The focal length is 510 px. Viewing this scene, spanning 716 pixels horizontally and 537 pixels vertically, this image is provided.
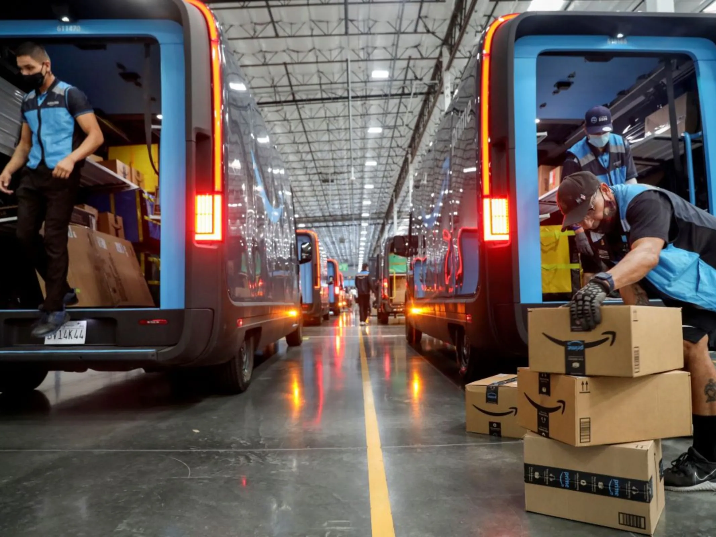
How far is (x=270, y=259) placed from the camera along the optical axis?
564cm

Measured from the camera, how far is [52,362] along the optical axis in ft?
11.9

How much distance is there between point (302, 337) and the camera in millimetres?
10847

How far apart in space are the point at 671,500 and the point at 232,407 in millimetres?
3176

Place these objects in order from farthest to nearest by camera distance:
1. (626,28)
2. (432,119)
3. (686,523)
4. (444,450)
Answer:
(432,119) > (626,28) > (444,450) > (686,523)

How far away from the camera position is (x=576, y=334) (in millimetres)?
2074

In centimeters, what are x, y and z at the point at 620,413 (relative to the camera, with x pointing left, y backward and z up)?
(-106, -201, -59)

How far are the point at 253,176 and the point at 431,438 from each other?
3044 millimetres

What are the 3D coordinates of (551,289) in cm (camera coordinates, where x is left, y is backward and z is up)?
(-174, -450, -19)

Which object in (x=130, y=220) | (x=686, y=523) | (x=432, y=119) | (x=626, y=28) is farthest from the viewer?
(x=432, y=119)

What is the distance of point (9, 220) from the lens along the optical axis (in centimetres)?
419

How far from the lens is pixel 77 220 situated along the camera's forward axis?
4.80 metres

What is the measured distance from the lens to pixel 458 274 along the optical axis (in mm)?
4925

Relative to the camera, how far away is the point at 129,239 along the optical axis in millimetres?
5577

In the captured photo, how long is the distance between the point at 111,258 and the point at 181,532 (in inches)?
127

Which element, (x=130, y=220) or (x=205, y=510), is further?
(x=130, y=220)

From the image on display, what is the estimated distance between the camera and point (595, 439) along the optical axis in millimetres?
1967

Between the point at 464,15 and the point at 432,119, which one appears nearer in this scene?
the point at 464,15

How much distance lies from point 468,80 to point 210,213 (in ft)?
8.48

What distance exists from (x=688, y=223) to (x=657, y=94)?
13.0 ft

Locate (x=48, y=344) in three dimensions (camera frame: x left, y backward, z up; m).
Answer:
(2.17, -3.64, -0.53)

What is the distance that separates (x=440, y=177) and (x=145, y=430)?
13.5ft

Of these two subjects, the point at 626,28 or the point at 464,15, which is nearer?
the point at 626,28
